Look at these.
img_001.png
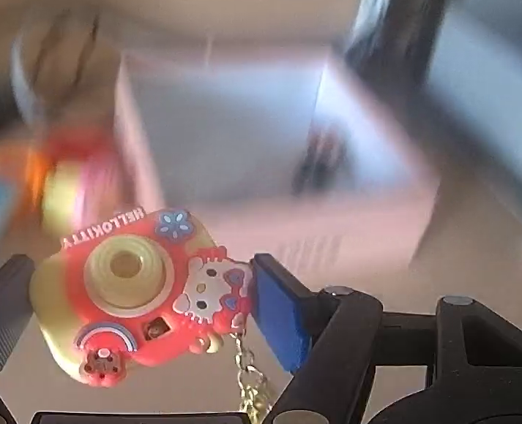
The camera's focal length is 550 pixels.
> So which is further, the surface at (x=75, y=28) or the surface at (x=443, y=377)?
The surface at (x=75, y=28).
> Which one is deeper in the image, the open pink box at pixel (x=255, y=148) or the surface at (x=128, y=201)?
The open pink box at pixel (x=255, y=148).
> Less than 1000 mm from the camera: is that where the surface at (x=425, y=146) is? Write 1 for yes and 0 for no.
1
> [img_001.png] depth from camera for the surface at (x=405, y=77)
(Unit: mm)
~606 mm.
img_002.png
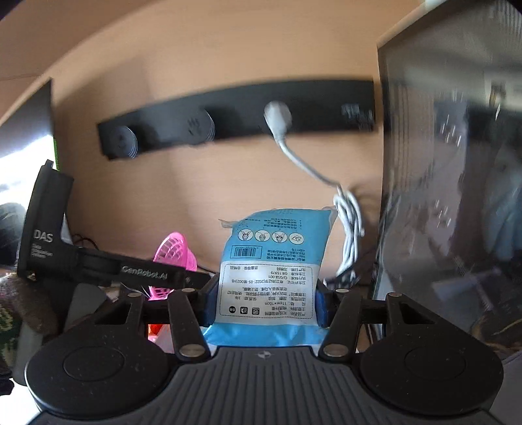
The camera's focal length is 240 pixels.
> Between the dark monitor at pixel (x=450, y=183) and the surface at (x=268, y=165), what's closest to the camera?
The dark monitor at pixel (x=450, y=183).
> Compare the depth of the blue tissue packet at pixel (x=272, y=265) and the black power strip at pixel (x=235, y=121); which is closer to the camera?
The blue tissue packet.
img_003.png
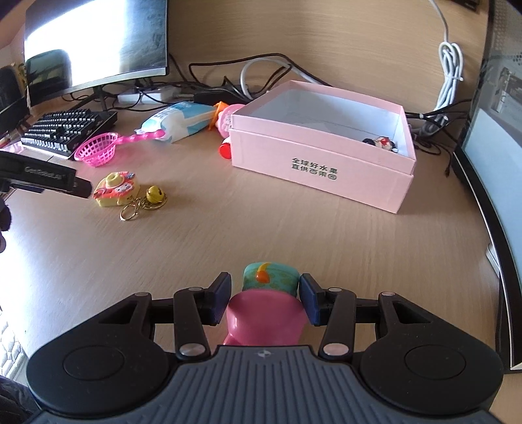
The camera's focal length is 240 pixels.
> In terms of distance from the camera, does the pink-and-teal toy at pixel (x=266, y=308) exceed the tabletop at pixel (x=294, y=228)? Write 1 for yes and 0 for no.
0
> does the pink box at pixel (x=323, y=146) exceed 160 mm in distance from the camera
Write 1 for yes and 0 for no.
1
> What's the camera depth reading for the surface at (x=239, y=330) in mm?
~108 mm.
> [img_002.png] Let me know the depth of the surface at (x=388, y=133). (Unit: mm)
~248 mm.
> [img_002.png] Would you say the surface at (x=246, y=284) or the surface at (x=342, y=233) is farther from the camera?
The surface at (x=342, y=233).
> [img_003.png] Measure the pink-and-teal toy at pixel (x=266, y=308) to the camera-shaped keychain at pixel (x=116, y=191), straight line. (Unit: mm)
~215 mm.
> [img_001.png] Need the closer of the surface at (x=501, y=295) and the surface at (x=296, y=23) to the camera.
The surface at (x=501, y=295).
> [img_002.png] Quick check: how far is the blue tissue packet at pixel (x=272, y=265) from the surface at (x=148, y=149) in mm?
~373 mm.
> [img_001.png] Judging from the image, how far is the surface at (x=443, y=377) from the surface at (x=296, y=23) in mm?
~534 mm.
